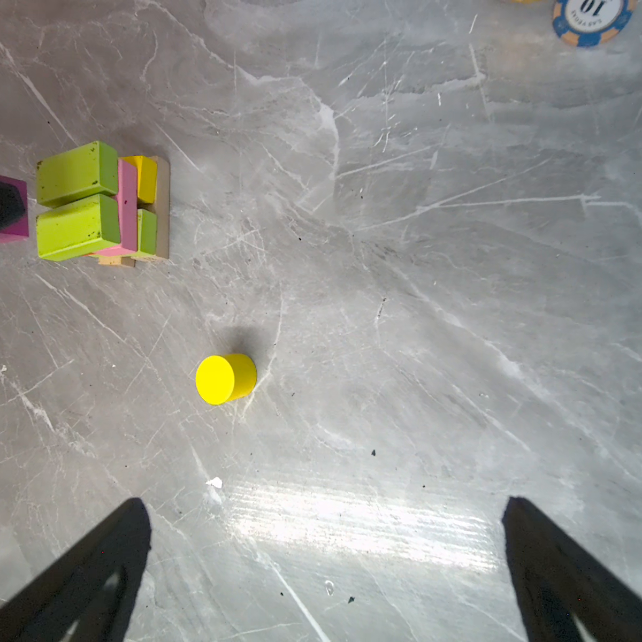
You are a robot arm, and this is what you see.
Operator: Give the true size of the yellow cylinder along its longest axis. Round it. Don't use digits.
Robot: four centimetres
Operator: Let me know the depth of the magenta cube. Round it. Don't use digits.
Robot: twenty-one centimetres
Operator: What depth would a depth sensor at the camera report for the yellow cylinder? Round it. Don't use digits.
Robot: twenty-three centimetres
